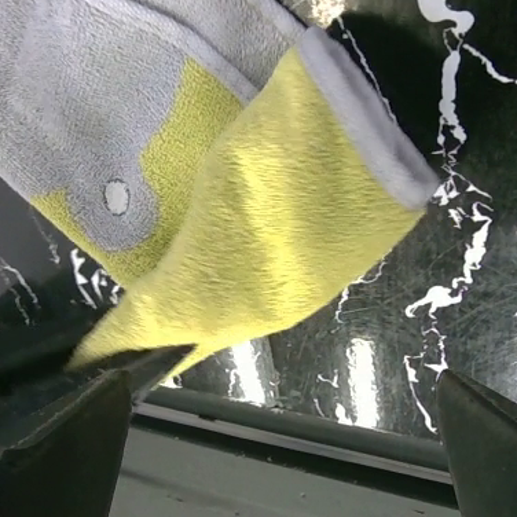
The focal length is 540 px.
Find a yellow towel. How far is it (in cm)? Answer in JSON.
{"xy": [308, 187], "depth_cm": 14.8}
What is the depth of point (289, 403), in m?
0.267
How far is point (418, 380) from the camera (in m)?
0.226
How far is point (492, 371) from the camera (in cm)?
20.9
